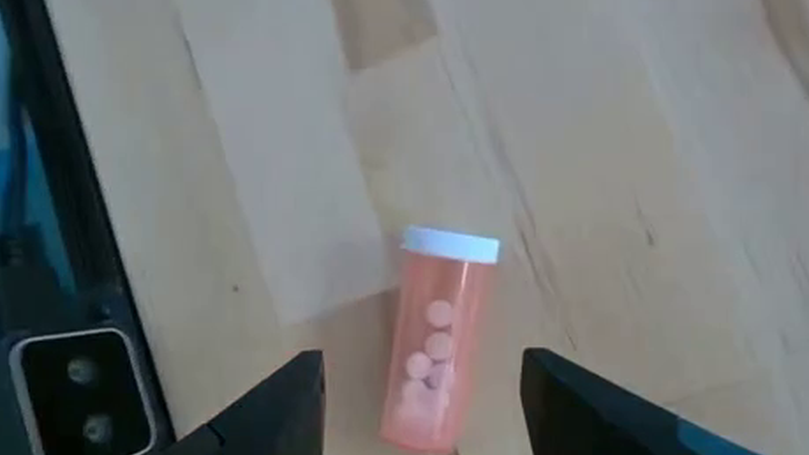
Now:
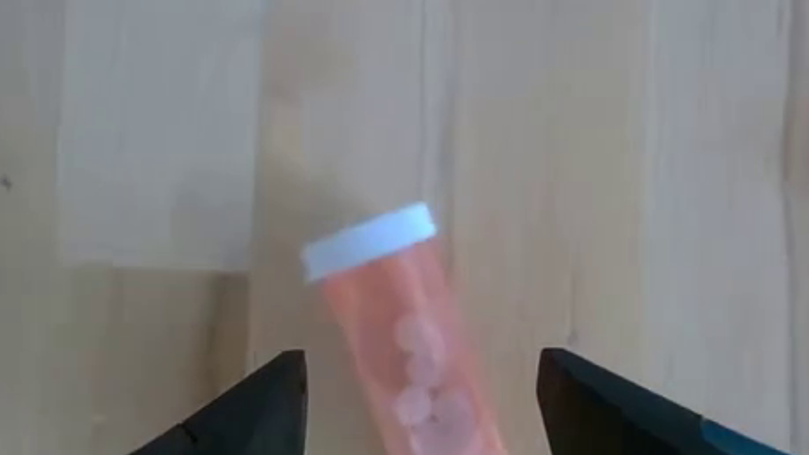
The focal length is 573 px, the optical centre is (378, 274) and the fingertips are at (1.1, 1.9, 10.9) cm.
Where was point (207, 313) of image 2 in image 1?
[382, 321]
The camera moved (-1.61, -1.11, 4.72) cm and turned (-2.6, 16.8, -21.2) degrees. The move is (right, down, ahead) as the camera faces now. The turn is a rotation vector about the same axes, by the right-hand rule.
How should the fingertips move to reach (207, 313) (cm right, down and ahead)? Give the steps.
In image 1: (382, 321)
Lens distortion: small
With the camera's turn undone = (382, 321) rotated by (2.6, -16.8, 21.2) degrees = (200, 263)
Shift in y = 263 - 313 = -50 px
Pixels from centre = 263 - 274 = -11 px
Depth = (focal length * move down - pixels from centre * move ahead) / shift = (573 * (-1.11) - (-11) * 4.72) / (-50) = (-636.03 - (-51.92)) / (-50) = -584.11 / (-50) = 11.7 cm
Right of the camera = (x - centre x) * depth / focal length = (207 - 378) * 11.7 / 573 = -3.5 cm
Down from the camera = (y - centre y) * depth / focal length = (313 - 274) * 11.7 / 573 = 0.8 cm
From the fingertips = (right, down, depth) - fingertips = (-3.5, 0.8, 11.7) - (1.1, 1.9, 10.9) = (-4.6, -1.1, 0.8) cm
Between the fingers? maybe
